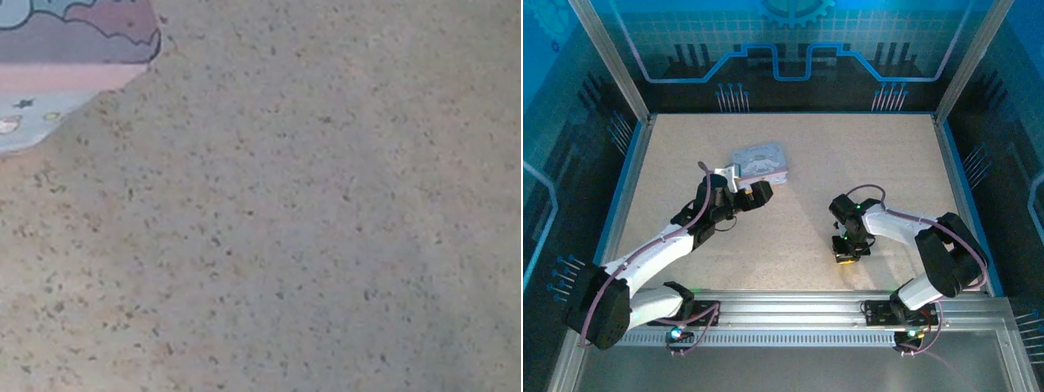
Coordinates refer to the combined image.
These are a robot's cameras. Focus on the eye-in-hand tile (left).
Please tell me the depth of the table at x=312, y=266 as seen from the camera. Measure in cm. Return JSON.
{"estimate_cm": 37.2}

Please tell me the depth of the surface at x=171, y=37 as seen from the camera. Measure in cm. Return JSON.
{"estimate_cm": 36.0}

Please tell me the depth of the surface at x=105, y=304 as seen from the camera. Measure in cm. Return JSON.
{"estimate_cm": 28.3}

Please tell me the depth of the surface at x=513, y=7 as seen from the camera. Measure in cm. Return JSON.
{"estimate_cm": 68.1}

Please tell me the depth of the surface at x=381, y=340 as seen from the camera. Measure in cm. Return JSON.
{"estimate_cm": 38.8}

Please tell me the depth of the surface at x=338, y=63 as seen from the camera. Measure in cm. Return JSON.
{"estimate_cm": 45.1}

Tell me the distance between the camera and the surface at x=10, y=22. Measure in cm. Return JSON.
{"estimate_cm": 20.4}

